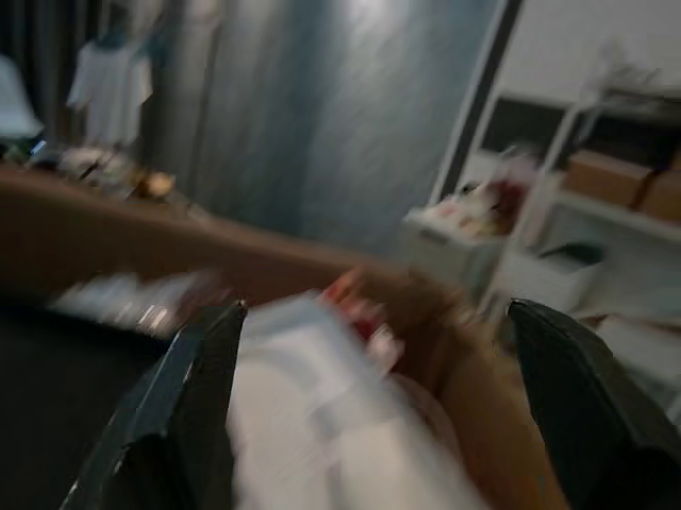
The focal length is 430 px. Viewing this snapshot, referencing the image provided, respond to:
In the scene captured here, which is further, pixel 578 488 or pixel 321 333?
pixel 321 333

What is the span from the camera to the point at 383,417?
18.3 cm

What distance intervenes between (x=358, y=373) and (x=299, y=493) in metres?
0.061

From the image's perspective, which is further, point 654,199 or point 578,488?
point 654,199

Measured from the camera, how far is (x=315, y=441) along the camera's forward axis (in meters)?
0.164

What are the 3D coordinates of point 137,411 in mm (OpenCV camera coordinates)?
(-31, 24, 66)

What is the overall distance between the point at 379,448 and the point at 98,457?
0.422ft

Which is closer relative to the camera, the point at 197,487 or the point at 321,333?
the point at 197,487

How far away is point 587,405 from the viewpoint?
0.241ft

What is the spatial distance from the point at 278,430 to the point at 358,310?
9.4 centimetres

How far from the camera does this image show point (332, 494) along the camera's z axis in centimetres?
15.1

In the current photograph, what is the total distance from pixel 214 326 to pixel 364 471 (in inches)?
4.20

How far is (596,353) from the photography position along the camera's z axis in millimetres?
78

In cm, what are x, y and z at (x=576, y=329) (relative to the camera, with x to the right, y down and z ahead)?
(4.7, 1.6, 8.6)

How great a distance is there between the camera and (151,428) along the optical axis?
0.207 feet

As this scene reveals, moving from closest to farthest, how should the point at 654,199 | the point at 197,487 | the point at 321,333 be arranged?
the point at 197,487
the point at 321,333
the point at 654,199

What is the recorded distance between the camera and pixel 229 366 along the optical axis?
0.327 feet

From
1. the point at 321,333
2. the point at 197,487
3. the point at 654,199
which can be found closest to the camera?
the point at 197,487

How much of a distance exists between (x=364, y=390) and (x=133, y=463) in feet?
0.445

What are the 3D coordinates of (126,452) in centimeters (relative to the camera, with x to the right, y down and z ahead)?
(-3.1, 2.9, 6.2)

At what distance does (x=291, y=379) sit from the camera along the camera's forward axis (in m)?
0.182

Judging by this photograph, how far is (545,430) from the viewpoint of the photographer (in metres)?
0.090
